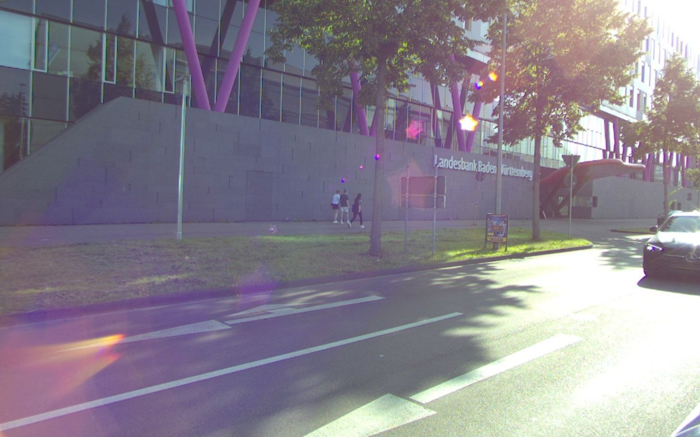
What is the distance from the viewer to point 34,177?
1599 centimetres

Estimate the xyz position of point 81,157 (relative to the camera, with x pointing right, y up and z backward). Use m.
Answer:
(-10.12, 2.21, -17.13)

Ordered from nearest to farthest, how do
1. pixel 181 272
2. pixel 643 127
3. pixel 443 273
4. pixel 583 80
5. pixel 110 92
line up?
pixel 181 272 → pixel 443 273 → pixel 583 80 → pixel 110 92 → pixel 643 127

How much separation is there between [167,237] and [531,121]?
14.5 m

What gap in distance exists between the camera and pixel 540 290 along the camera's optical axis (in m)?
9.03

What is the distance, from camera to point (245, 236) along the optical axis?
50.4 ft

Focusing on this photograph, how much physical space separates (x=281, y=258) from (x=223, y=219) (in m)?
11.2

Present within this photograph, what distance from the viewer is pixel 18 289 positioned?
666 centimetres

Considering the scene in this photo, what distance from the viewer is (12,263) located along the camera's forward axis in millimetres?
8971

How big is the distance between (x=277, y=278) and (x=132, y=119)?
43.0 ft

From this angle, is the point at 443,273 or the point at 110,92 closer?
the point at 443,273

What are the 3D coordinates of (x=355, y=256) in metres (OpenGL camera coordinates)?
(0.12, -0.94, -12.41)

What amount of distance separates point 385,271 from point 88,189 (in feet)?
42.2

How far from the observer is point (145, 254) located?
10837 millimetres

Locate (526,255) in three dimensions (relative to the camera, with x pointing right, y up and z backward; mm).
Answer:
(5265, -1062, -15091)

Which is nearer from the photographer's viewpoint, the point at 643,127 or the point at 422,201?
the point at 422,201

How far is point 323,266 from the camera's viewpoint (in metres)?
10.4

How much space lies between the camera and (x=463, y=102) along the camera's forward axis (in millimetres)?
37719

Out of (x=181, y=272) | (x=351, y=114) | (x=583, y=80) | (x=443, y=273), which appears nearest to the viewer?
(x=181, y=272)

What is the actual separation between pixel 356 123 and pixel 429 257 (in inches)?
732

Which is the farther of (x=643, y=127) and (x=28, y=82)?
(x=643, y=127)

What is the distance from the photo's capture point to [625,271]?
12.1 m

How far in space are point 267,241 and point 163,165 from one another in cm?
774
